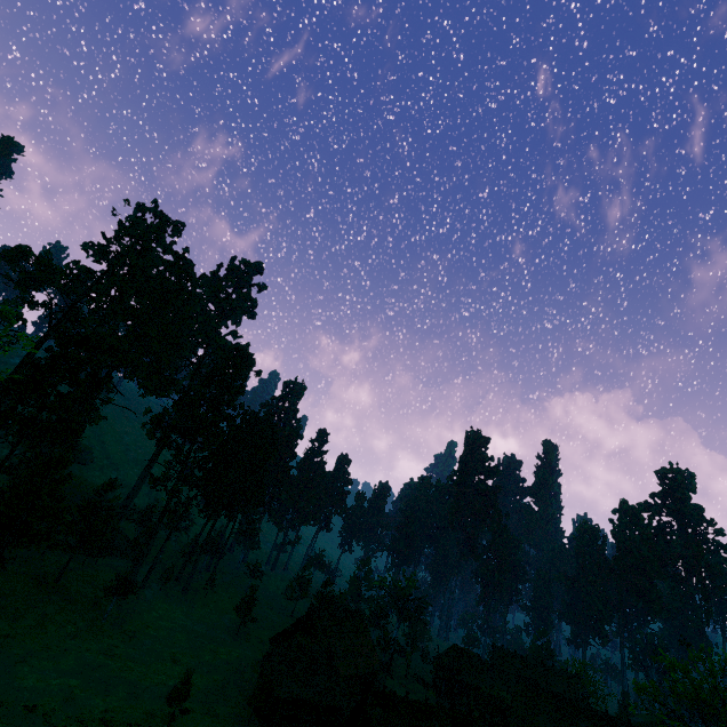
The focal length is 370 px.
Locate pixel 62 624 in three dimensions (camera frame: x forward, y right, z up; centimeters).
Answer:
(3516, -2899, -2512)

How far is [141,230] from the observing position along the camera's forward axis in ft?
205

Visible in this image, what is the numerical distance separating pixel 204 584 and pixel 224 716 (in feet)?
118

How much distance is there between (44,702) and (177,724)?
365 inches

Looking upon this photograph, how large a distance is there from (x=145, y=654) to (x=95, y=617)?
7594mm

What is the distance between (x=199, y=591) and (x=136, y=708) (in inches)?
1347

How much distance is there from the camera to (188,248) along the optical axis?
64.2m

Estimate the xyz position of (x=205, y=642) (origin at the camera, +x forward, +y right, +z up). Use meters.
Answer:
(42.63, -18.45, -32.56)

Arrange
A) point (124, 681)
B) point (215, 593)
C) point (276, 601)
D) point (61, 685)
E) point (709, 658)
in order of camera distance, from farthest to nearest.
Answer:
1. point (276, 601)
2. point (215, 593)
3. point (709, 658)
4. point (124, 681)
5. point (61, 685)

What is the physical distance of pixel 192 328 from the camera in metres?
68.8

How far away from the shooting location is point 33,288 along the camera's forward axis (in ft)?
175

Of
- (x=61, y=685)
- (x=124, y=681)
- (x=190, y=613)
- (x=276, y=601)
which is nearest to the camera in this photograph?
(x=61, y=685)

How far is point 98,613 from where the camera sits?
3985 cm

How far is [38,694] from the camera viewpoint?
25.7 meters

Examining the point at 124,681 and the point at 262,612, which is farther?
the point at 262,612

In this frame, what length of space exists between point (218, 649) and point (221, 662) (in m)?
3.00

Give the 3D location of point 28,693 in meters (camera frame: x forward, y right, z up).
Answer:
(25.47, -23.39, -22.98)

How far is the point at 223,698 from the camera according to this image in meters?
33.6

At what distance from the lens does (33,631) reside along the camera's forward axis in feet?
107

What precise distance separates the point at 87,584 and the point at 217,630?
17.4 meters

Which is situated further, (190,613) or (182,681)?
(190,613)

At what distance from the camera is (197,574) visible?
6601 centimetres

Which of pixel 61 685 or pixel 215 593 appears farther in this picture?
pixel 215 593
